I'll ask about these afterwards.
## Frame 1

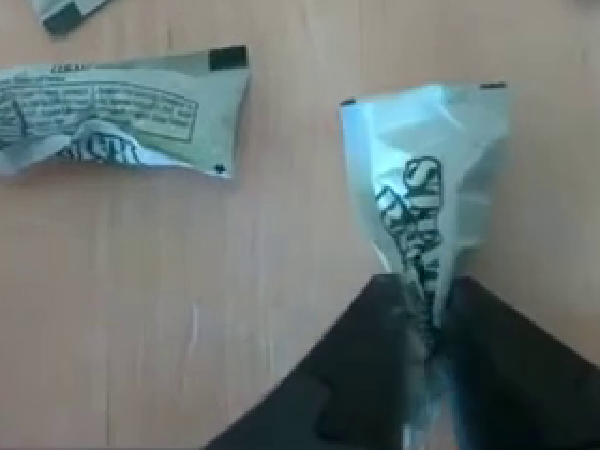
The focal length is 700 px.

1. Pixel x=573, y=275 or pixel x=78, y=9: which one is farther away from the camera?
Pixel x=78, y=9.
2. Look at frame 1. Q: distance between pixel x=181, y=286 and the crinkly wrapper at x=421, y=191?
~4.4 centimetres.
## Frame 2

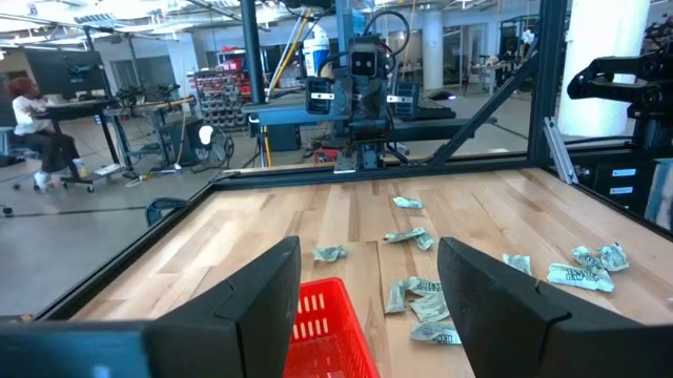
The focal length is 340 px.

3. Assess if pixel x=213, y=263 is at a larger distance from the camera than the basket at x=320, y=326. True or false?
True.
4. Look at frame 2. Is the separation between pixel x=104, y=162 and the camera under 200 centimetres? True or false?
False.
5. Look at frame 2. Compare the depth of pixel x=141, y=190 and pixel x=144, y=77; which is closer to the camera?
Pixel x=141, y=190.
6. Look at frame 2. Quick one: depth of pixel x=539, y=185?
~47.2 centimetres.
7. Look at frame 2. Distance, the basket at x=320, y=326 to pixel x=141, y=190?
~294.8 centimetres.
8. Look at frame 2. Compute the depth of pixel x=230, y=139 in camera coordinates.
~317.5 centimetres.
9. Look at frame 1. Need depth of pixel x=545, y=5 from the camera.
~11.4 centimetres.
